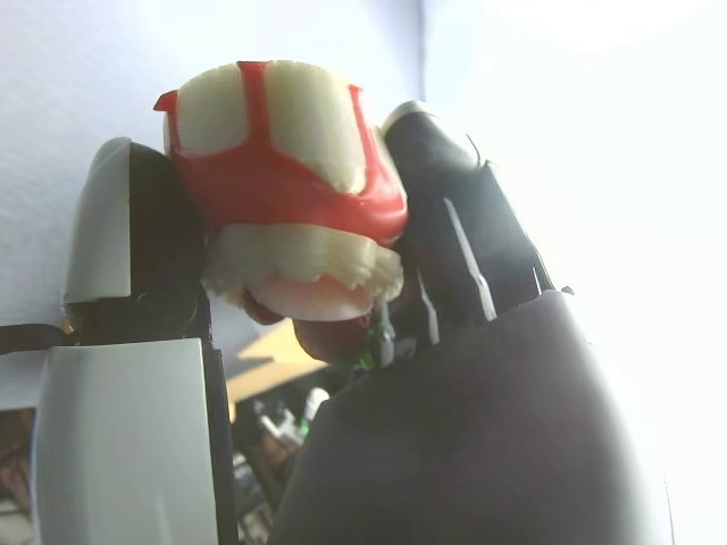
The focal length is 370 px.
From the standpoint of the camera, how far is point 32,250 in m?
0.269

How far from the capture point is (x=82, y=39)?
18.4 cm

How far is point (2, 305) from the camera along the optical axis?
0.964 ft

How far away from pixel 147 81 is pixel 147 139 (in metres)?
0.043

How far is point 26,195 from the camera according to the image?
0.766 feet

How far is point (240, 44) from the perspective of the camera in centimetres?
23.9

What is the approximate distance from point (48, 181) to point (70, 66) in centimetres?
8.3

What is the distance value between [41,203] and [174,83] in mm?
122

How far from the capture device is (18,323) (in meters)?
0.322

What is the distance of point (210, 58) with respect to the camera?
235mm

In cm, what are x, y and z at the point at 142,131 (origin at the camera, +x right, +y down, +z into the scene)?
(-16.4, -10.6, 24.6)

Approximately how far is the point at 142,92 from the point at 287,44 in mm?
100

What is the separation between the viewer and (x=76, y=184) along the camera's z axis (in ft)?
0.819

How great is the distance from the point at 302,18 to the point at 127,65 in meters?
0.114

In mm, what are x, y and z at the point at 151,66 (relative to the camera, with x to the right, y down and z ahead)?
(-139, -131, 217)

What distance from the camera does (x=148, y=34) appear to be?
20.1 centimetres

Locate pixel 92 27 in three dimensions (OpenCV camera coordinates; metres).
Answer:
(-0.149, -0.132, 0.183)

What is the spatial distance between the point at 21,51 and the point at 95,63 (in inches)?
1.26
